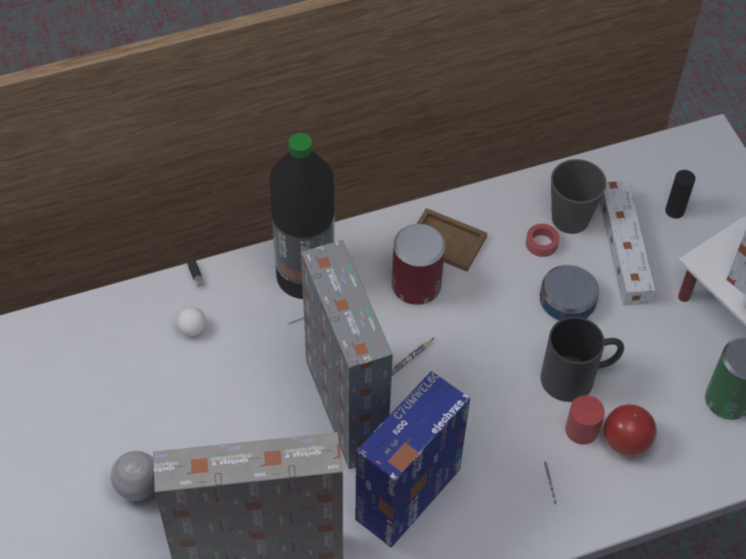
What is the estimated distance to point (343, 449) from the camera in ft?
6.434

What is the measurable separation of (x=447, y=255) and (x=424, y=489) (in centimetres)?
42.3

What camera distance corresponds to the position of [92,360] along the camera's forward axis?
81.18 inches

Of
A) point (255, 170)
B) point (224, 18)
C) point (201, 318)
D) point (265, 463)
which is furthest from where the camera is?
point (224, 18)

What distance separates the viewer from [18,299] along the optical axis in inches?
91.81

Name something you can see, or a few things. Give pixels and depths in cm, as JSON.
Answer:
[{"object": "tray", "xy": [456, 238], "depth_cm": 218.9}, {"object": "plug", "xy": [195, 272], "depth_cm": 213.3}]

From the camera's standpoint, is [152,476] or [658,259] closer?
[152,476]

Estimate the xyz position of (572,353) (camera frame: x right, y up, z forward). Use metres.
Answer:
(0.286, -0.107, 2.066)

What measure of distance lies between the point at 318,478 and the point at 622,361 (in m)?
0.605

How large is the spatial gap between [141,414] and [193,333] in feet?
0.458

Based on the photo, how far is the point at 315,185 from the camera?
6.323ft

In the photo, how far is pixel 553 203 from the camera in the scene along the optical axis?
2.163m

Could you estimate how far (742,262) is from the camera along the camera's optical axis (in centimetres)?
199.7

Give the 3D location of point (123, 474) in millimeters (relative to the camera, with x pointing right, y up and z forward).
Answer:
(-328, -257, 1893)

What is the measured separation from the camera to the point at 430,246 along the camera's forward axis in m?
2.049

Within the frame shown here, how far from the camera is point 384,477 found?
1757 mm

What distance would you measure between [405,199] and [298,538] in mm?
851

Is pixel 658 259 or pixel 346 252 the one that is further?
pixel 658 259
